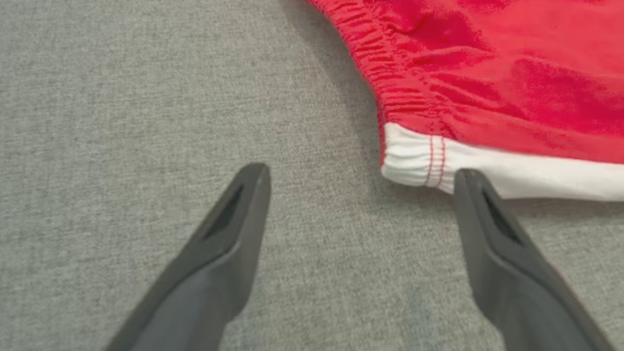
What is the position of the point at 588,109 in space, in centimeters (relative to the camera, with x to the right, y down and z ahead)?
(9.6, -2.3, 15.2)

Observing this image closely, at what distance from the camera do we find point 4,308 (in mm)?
126

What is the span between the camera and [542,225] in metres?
0.143

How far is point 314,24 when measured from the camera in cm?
19.6

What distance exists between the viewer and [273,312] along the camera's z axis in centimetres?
12.7

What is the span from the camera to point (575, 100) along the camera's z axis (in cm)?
15.1

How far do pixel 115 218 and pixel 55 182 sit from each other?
0.082 feet

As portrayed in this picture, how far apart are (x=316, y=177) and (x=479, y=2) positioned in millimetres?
112

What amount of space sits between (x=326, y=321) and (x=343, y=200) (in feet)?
0.125

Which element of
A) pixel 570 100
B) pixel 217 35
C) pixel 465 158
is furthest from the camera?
pixel 217 35

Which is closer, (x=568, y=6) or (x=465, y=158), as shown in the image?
(x=465, y=158)

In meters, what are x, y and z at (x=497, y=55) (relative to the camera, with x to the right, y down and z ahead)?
(0.069, -0.045, 0.164)

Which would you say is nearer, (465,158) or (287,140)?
(465,158)

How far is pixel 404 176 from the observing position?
0.130m

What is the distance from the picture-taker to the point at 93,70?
0.578 ft

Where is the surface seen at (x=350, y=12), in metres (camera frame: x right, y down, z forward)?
(0.014, -0.059, 0.164)

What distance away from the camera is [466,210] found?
0.295 ft

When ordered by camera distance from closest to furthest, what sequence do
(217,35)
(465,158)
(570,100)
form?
(465,158)
(570,100)
(217,35)

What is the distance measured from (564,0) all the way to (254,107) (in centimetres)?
15.8

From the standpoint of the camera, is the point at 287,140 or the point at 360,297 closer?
the point at 360,297

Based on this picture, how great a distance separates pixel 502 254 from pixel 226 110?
0.382ft

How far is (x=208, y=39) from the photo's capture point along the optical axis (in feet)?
0.618
